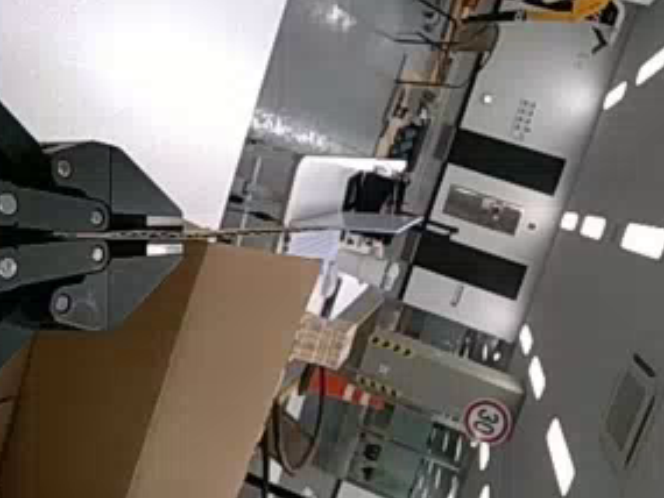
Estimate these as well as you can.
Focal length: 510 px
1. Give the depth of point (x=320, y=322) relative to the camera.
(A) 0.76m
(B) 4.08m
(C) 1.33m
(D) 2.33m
C
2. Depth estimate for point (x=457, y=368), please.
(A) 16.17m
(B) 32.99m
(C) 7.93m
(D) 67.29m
C
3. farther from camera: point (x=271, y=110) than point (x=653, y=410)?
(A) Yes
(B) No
B
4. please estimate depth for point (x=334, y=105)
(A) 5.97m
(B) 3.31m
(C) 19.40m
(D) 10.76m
B
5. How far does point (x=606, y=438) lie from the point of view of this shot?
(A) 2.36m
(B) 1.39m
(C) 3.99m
C
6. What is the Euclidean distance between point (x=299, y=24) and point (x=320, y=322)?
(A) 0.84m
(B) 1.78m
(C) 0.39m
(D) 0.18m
B
